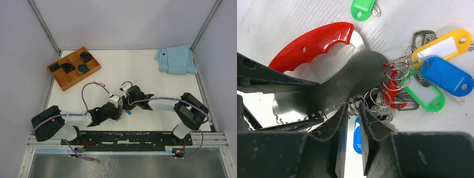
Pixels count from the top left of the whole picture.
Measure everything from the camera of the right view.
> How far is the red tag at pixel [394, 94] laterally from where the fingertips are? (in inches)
I'd say 1.6 inches to the right.
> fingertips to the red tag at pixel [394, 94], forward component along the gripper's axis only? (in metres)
Approx. 0.005 metres.
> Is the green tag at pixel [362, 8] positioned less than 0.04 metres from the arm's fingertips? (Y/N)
N.
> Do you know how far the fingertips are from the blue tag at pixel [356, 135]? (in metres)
Roughly 0.044 metres.
